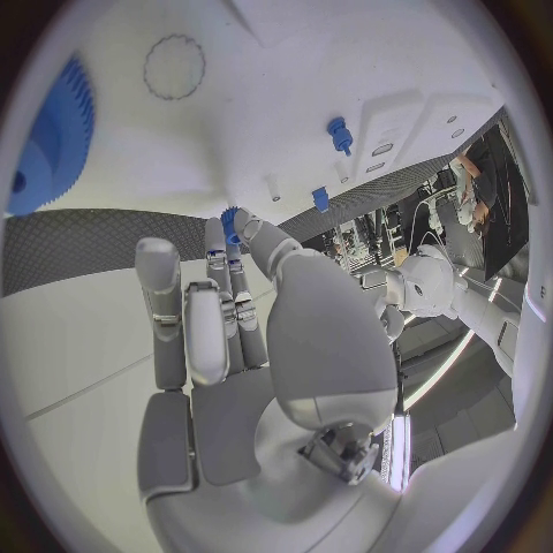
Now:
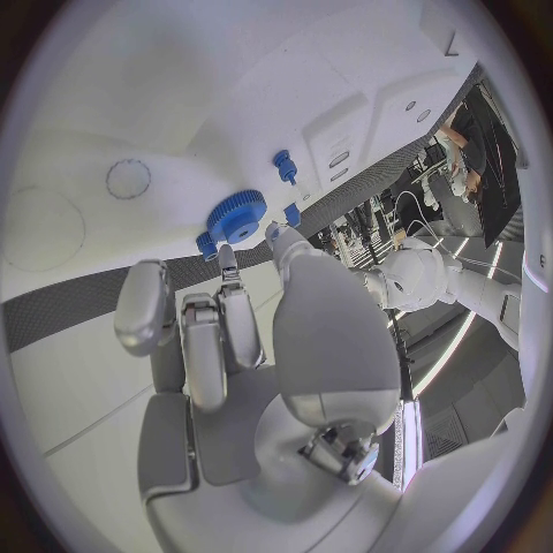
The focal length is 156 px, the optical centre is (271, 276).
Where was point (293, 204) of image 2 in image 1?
[322, 188]
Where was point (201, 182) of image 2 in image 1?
[254, 116]
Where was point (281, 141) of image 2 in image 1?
[343, 106]
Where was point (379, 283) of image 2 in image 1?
[398, 285]
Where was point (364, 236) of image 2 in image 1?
[371, 244]
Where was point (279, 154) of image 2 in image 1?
[336, 121]
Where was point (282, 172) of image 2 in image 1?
[337, 140]
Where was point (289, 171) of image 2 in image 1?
[345, 139]
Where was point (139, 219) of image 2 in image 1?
[167, 139]
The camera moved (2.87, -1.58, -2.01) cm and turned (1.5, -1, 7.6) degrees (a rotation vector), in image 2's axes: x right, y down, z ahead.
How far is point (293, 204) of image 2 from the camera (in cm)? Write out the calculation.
In image 1: (322, 188)
Lens distortion: too large to triangulate
Estimated depth: about 20.5 cm
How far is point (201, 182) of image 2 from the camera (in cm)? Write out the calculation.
In image 1: (254, 116)
Lens distortion: too large to triangulate
Estimated depth: about 8.8 cm
